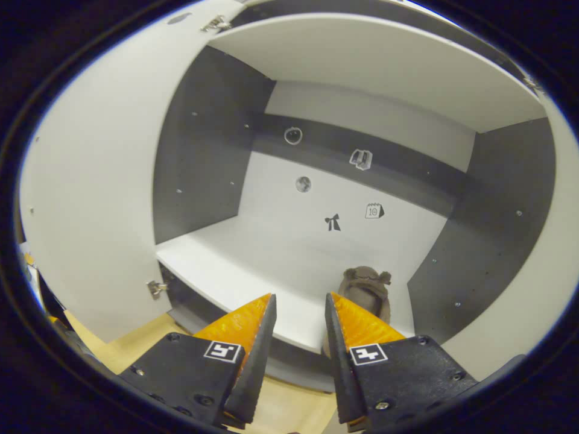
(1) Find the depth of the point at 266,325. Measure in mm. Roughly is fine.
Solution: about 98 mm
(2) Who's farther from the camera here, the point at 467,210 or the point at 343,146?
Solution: the point at 343,146
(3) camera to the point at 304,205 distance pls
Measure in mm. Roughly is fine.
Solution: about 450 mm
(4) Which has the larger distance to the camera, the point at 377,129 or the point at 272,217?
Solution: the point at 272,217
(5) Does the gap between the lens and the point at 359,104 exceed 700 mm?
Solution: no
